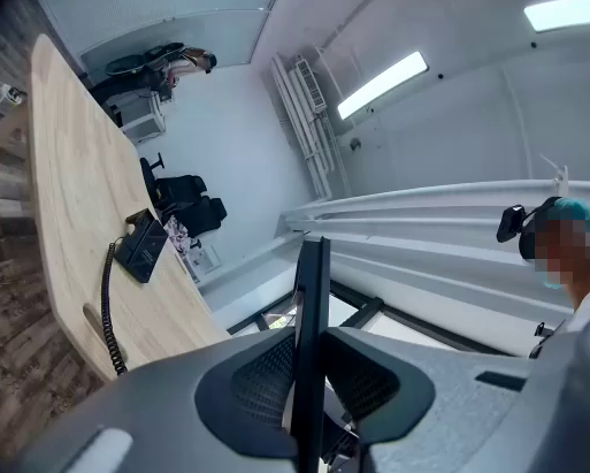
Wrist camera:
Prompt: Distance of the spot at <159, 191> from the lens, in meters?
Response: 1.935

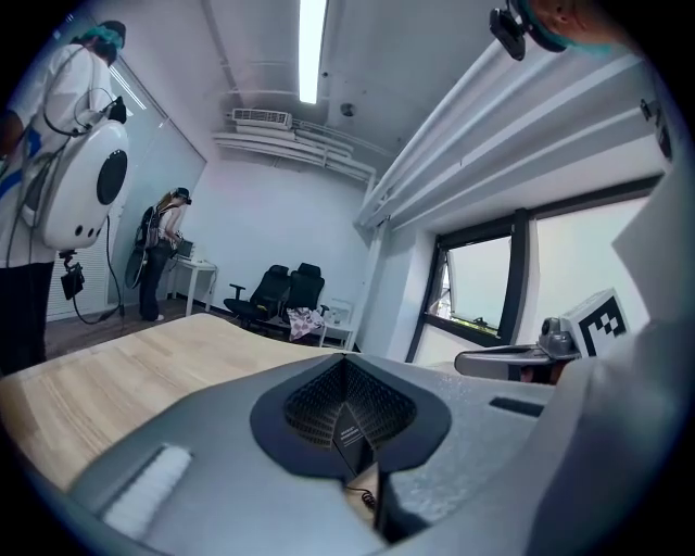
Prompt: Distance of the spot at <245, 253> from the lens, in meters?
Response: 2.288

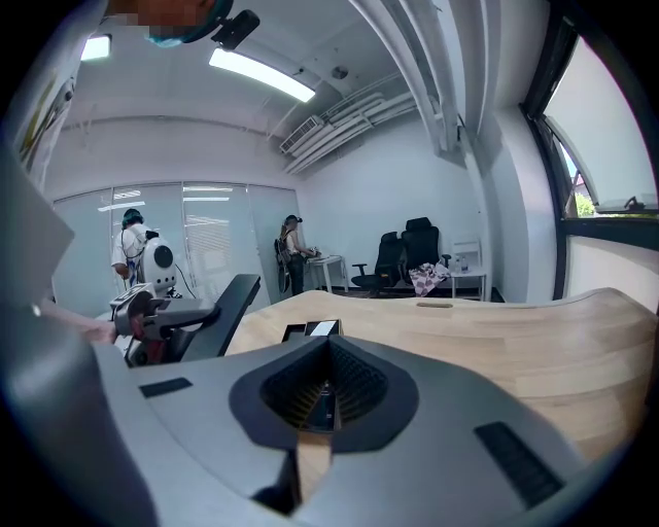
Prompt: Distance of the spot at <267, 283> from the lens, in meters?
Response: 2.791

